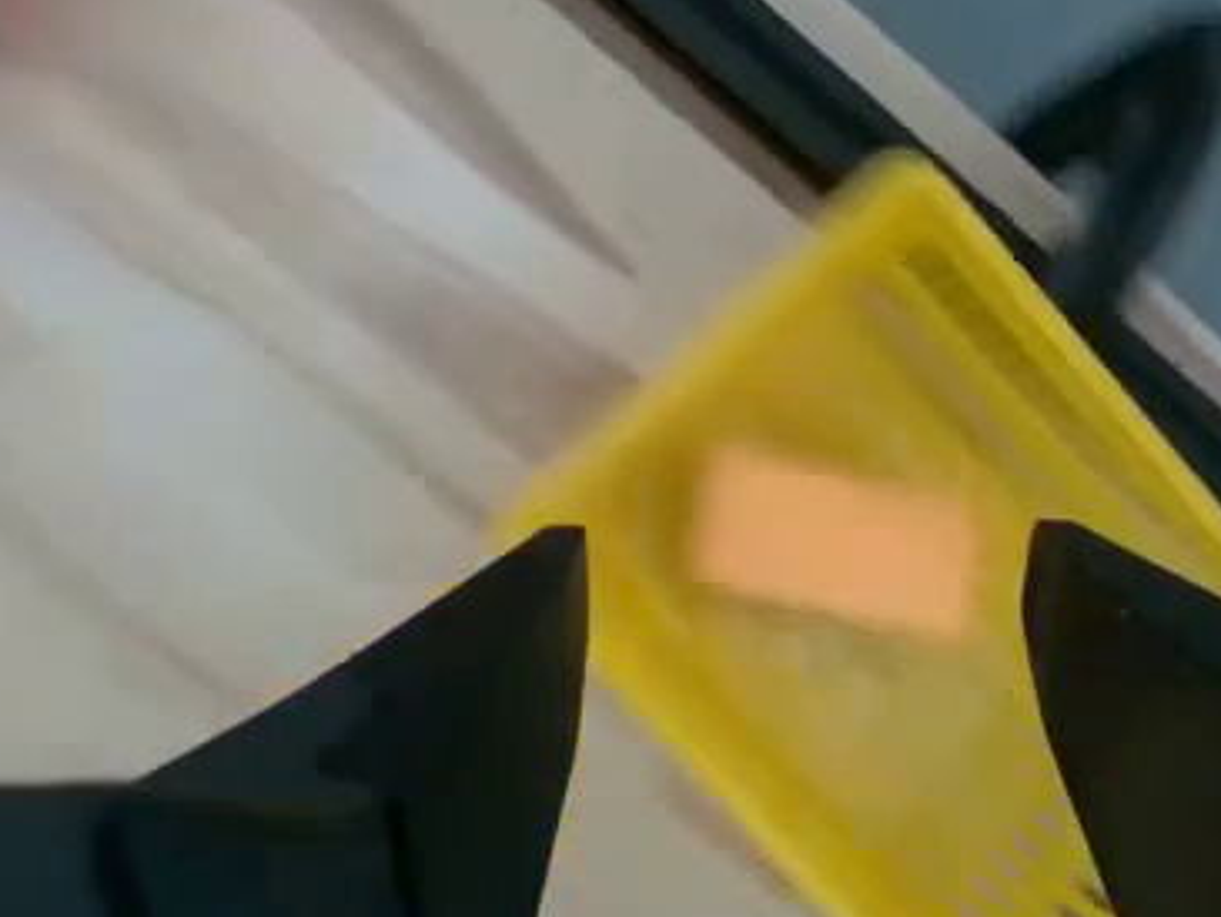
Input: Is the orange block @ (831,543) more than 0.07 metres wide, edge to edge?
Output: No.
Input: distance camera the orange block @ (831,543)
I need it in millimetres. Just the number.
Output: 229
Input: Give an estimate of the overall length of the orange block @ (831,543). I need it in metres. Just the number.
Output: 0.064
